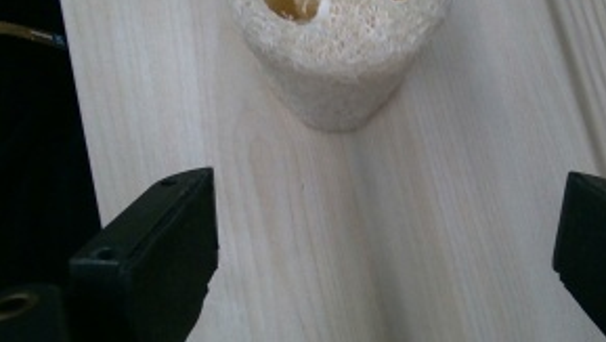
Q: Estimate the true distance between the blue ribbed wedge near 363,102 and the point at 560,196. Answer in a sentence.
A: I can't spot any blue ribbed wedge.
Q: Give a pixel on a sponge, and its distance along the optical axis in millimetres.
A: 338,7, 113 millimetres
